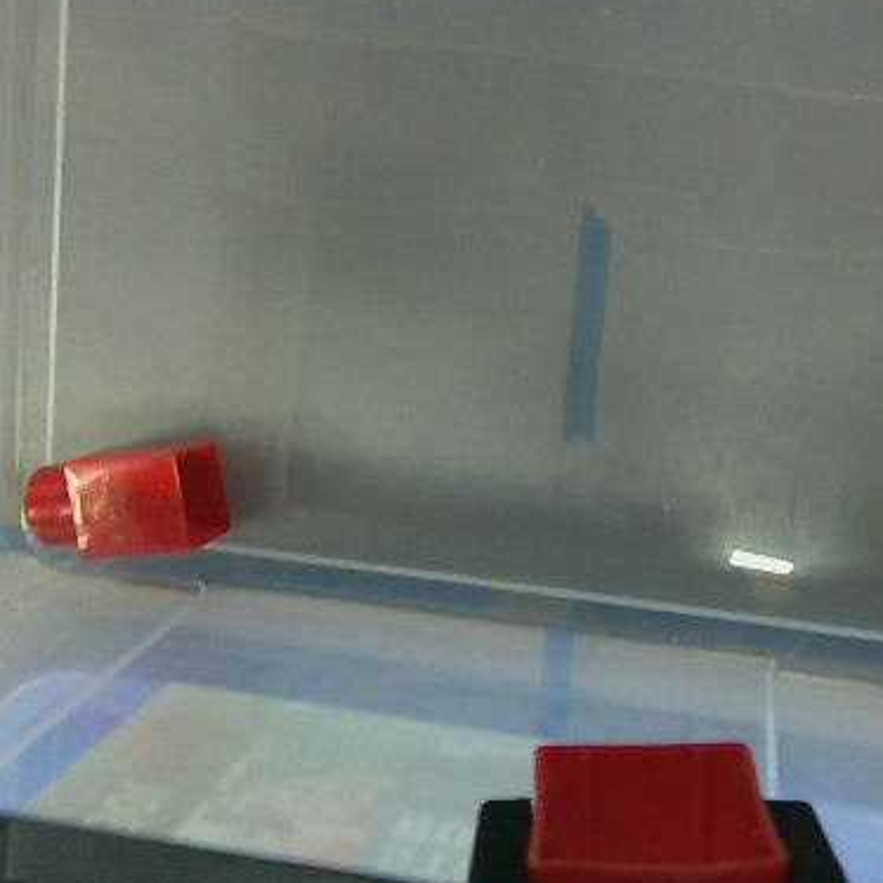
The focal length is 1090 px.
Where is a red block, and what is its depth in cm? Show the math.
Position in the image: (133, 501)
Opposite edges: (24, 516), (226, 492)
Size in pixels = √((226 - 24)² + (516 - 492)²) = 203 px
True size ≈ 6.1 cm
Depth = focal length · true size / size in pixels = 1090 · 6.1 / 203 = 32.8 cm
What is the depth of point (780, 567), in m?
0.34
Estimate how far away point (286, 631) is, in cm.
35.8
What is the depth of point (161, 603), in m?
0.36
